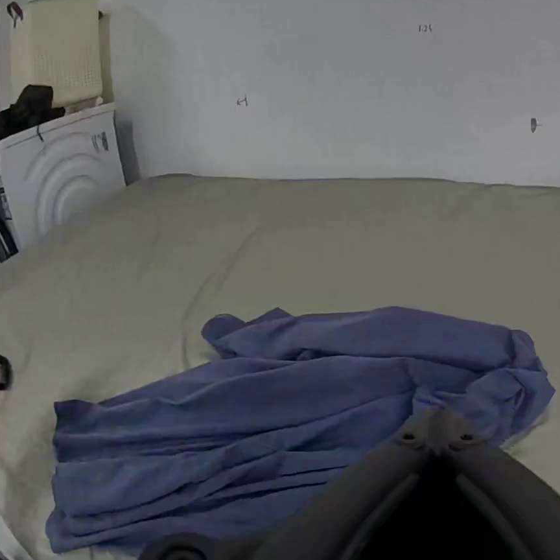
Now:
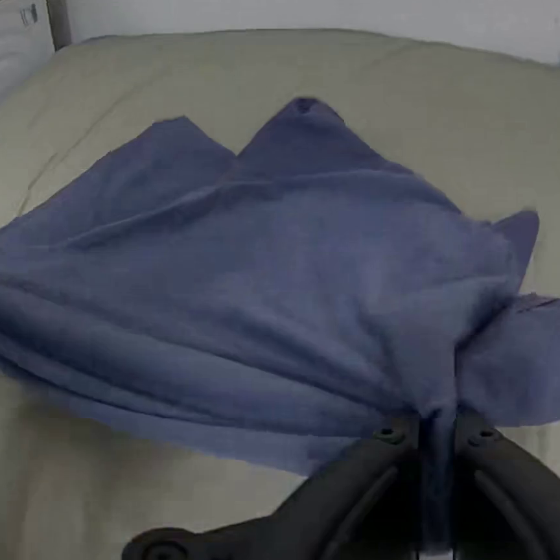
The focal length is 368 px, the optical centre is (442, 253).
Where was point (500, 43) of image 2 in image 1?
[541, 176]
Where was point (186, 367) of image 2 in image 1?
hidden
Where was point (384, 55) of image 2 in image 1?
[460, 204]
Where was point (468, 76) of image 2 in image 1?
[534, 216]
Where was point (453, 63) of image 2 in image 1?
[516, 206]
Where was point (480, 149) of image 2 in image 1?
out of view
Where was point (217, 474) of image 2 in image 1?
hidden
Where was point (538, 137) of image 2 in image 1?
out of view
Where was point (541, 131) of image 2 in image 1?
out of view
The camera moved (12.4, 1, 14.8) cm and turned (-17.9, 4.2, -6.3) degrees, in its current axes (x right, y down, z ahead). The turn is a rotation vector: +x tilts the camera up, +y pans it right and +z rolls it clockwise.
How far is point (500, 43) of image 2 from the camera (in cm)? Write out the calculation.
In image 1: (541, 176)
Lens distortion: too large to triangulate
Estimated depth ≈ 87.7 cm
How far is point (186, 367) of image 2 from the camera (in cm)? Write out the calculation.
In image 1: hidden, so can't triangulate
Estimated depth ≈ 16.8 cm
